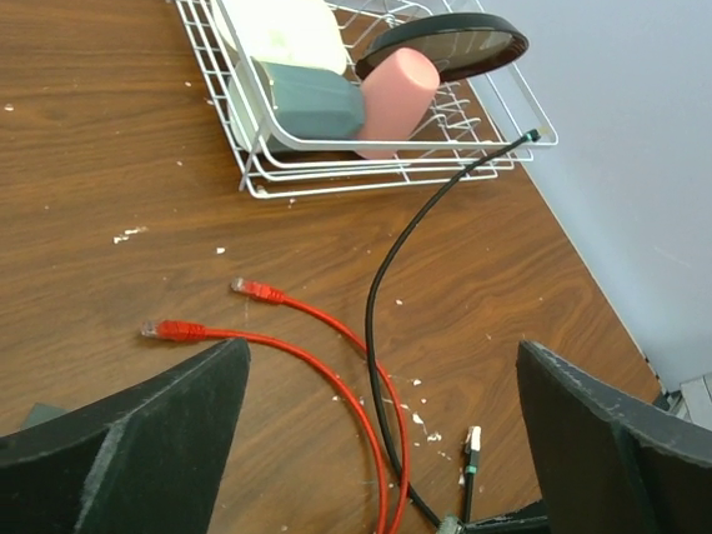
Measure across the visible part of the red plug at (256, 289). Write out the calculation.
True size ≈ 4.5 cm
Endpoints: (233, 282), (285, 299)
Apparent size = √((285 - 233)² + (299 - 282)²) = 55 px
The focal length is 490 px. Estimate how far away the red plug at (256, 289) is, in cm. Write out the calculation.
Depth = focal length × true size / apparent size = 490 × 4.5 / 55 = 40.1 cm
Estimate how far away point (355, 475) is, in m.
0.395
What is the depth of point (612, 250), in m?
0.778
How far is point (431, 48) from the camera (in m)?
0.517
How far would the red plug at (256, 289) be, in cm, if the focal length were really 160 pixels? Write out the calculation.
Depth = focal length × true size / apparent size = 160 × 4.5 / 55 = 13.1 cm
